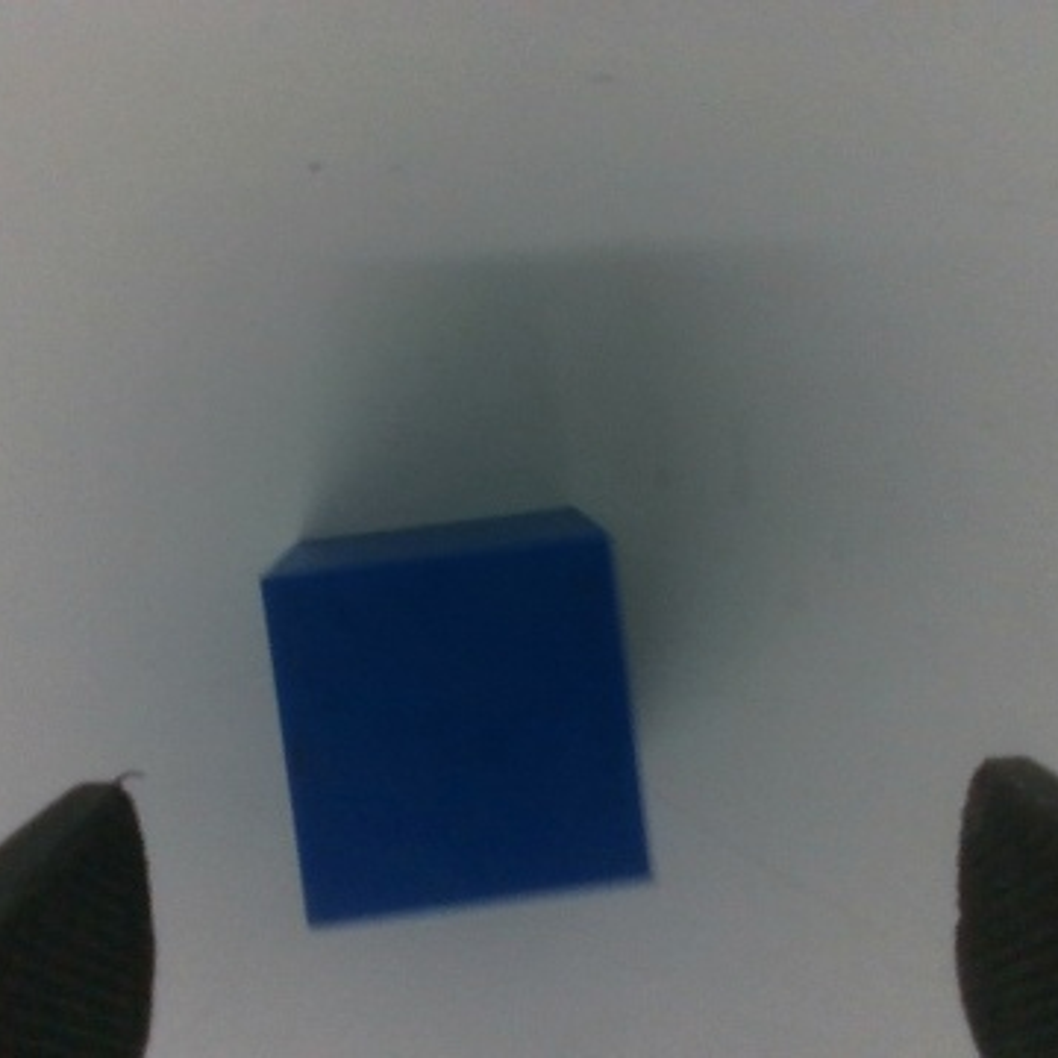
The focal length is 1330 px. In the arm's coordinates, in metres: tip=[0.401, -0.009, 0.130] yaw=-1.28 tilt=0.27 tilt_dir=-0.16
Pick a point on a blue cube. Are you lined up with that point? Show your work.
Blue cube: at (456, 715)
Where the gripper would land: (483, 705)
Offset right in the image ≈ -0.003 m
Offset up in the image ≈ -0.001 m
Image right, in the arm's axes = (cos(yaw), sin(yaw)) = (cos(-1.28), sin(-1.28)) = (0.287, -0.958)
Image up, in the arm's axes = (-sin(yaw), cos(yaw)) = (0.958, 0.287)
Move = offset right × image right + offset up × image up = -0.003 × (0.287, -0.958) + (-0.001) × (0.958, 0.287) = (-0.002, 0.003) m
New position = tip + move = (0.401, -0.009) + (-0.002, 0.003) = (0.399, -0.006) m
Distance to move = √((-0.002)² + 0.003²) = 0.004 m
Lined up (within 0.02 m)? 0.004 < 0.02, so yes
